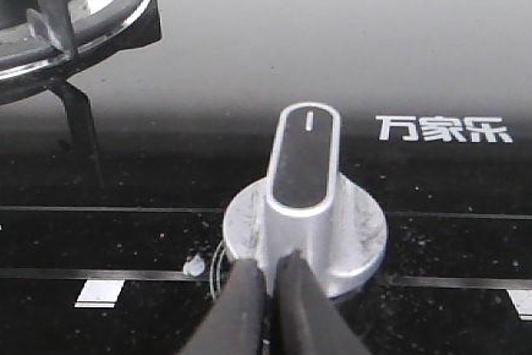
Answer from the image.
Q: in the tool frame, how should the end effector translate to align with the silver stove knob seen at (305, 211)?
0.8 cm to the right and 1.3 cm up
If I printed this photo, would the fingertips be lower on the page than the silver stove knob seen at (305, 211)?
yes
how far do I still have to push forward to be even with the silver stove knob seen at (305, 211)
1.2 cm
